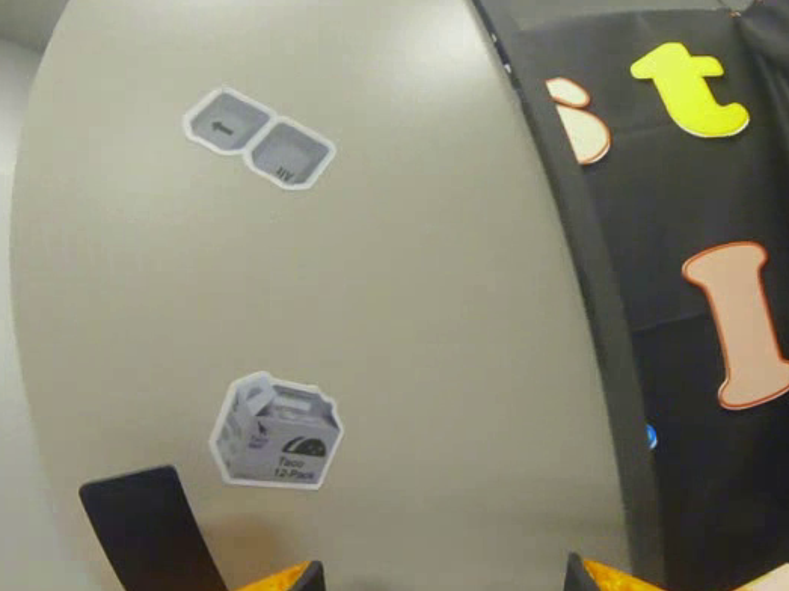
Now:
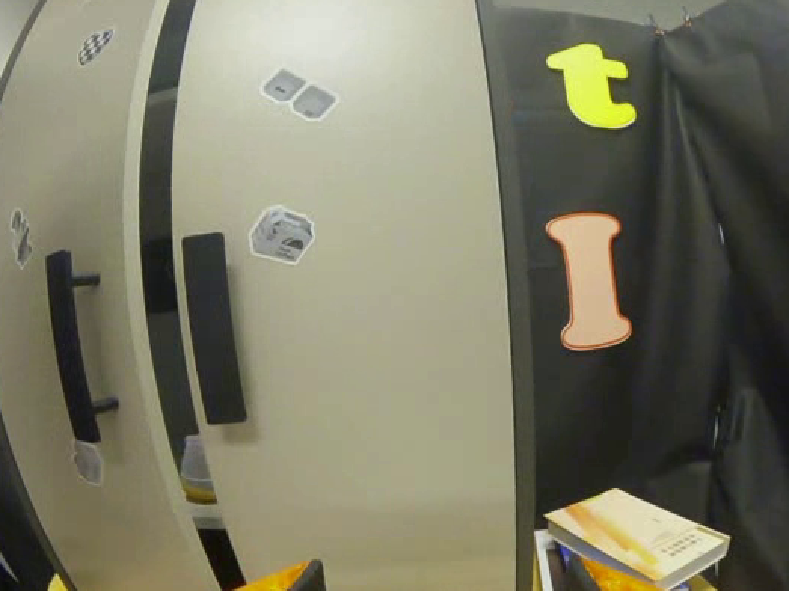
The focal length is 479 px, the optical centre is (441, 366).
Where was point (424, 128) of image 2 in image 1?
[470, 214]
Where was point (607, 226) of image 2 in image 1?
[751, 256]
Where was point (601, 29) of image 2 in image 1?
[674, 23]
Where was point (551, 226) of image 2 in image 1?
[688, 267]
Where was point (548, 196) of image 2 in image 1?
[675, 230]
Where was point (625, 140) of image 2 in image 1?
[745, 148]
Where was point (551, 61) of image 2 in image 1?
[636, 70]
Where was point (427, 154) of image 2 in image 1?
[483, 253]
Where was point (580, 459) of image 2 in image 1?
[746, 532]
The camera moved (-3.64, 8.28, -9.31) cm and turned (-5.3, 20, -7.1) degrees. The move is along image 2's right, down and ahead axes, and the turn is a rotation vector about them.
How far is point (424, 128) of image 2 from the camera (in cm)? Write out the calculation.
In image 1: (470, 214)
Lens distortion: too large to triangulate
Depth ~ 29.1 cm
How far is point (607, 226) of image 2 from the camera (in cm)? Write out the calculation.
In image 1: (751, 256)
Lens distortion: too large to triangulate
Depth ~ 85.4 cm
